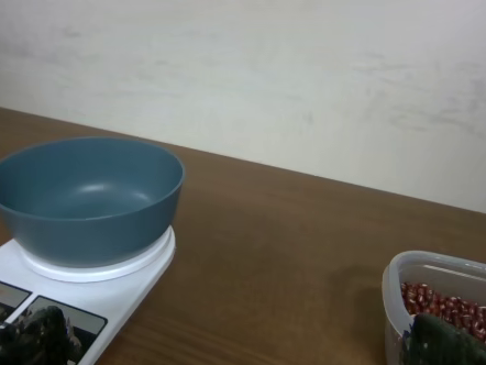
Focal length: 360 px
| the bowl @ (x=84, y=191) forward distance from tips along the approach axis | 288 millimeters. |
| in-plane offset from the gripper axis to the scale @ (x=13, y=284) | Left: 196 millimeters / down: 123 millimeters. |
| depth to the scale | 304 millimeters. |
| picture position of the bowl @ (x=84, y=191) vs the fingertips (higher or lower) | Higher. |
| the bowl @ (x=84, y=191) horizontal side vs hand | Left. |
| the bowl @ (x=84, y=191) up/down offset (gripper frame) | Down: 87 millimeters. |
